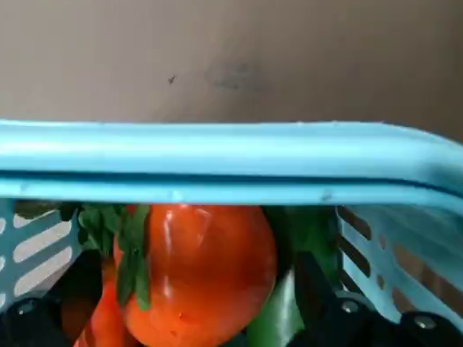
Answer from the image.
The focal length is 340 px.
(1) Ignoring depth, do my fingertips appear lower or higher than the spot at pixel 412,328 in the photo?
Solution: higher
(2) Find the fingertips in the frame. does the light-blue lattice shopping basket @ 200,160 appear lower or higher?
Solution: higher
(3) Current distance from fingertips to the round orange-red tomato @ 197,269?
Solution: 17mm
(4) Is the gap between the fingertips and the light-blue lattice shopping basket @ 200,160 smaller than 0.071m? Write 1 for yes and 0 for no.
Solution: 0
